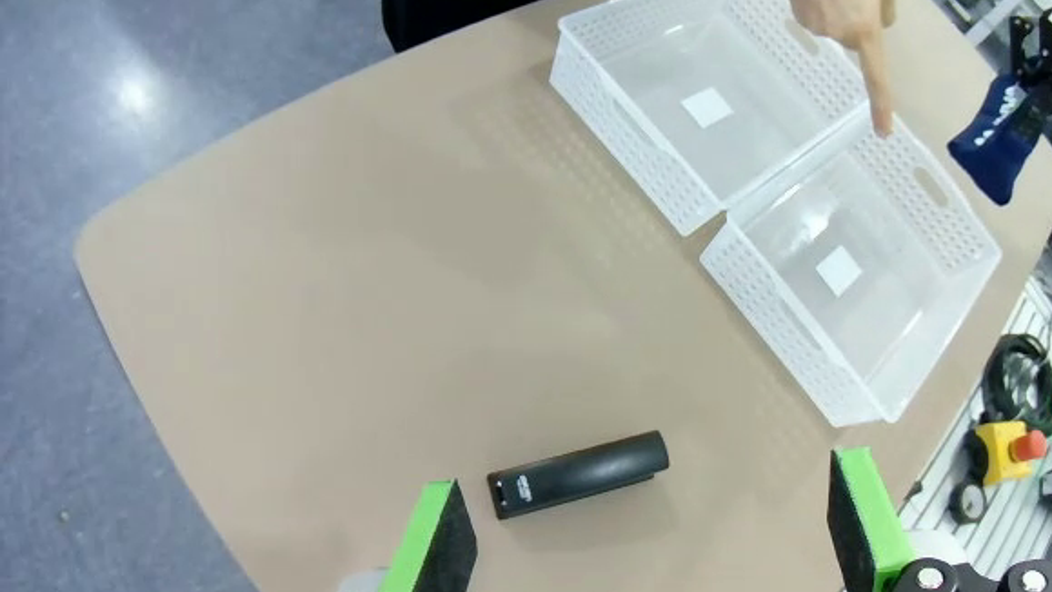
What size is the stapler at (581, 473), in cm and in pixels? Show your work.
Actual span ≈ 11.9 cm
Opposite edges: (493, 497), (667, 451)
Span in the image = √((667 − 493)² + (497 − 451)²) = 180 px
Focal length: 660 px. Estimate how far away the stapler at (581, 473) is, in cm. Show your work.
Depth = focal length × actual span ÷ span in the image = 660 × 11.9 ÷ 180 = 43.6 cm
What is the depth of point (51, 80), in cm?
129.6
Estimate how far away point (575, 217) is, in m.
0.541
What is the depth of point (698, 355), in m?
0.528
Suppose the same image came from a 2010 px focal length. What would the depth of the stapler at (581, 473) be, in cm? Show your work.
Depth = focal length × actual span ÷ span in the image = 2010 × 11.9 ÷ 180 = 132.9 cm
